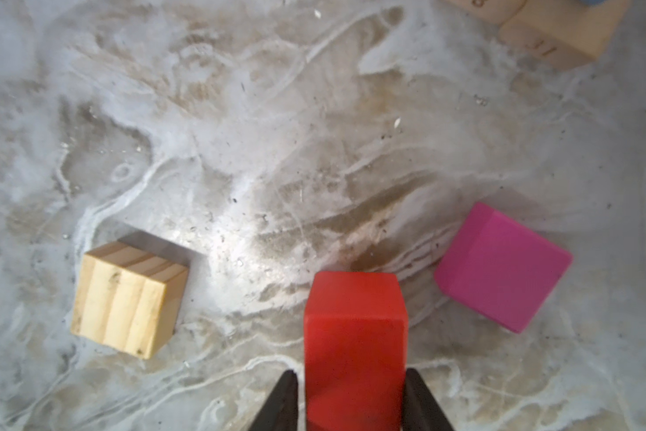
Once the image is turned upside down by a half-turn rotation, is the red block at pixel [355, 367] on the right or left of the pale wood cube at pixel [128, 303]?
left

If y grows downward from the top of the photo, does the magenta cube at pixel [503, 266] have a bigger y than the red block at pixel [355, 367]?
no

Would turning the camera right reduce the error in centring the pale wood cube at pixel [128, 303]?
no

In a left-to-right mirrored copy of this picture, which half holds the magenta cube at pixel [503, 266]: left or right?
left

If the photo were rotated 180 degrees, would the magenta cube at pixel [503, 266] be to the left or right of the red block at pixel [355, 367]?
left

If y counts upward from the bottom of the image, does max(y of the red block at pixel [355, 367], y of the magenta cube at pixel [503, 266]) equal the y of the red block at pixel [355, 367]?
no

